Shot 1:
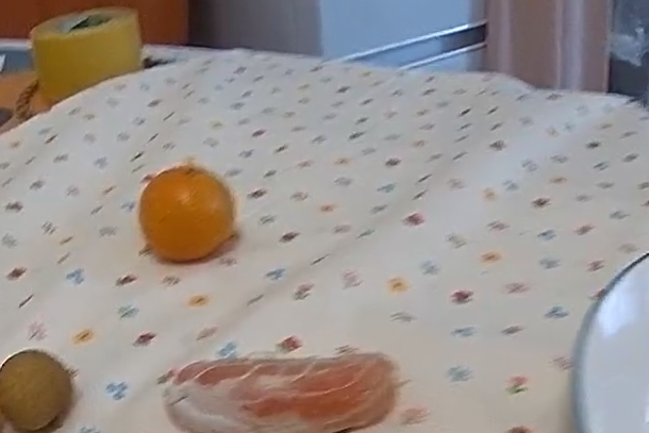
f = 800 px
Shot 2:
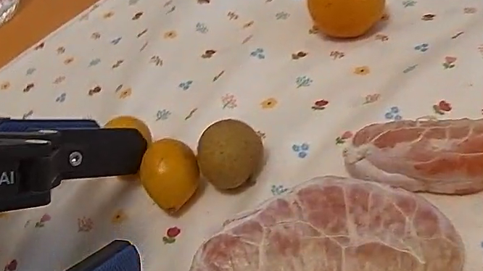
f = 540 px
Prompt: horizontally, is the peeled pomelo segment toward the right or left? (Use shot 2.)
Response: right

